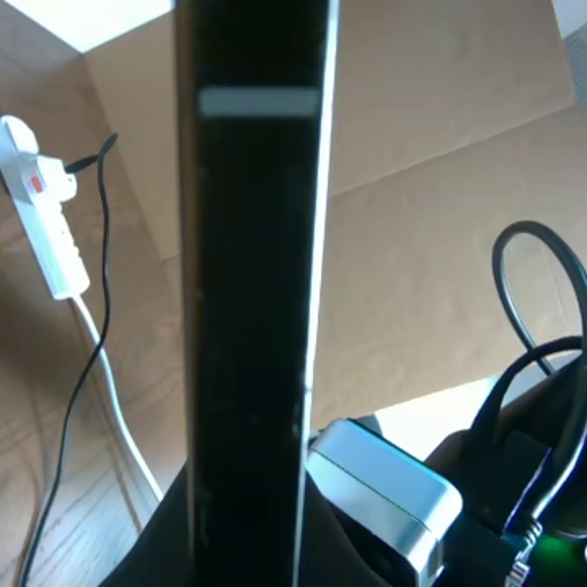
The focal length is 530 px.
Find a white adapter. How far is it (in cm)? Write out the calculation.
Location: (41, 186)
Edges: (12, 115), (85, 289)
Size in the image = sqrt((85 - 12)**2 + (289 - 115)**2) = 189 px
Physical size ~ 20.7 cm
Distance = focal length * physical size / size in the image = 530 * 20.7 / 189 = 58.0 cm
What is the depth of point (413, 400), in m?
0.960
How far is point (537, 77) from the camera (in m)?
0.835
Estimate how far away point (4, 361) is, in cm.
47.0
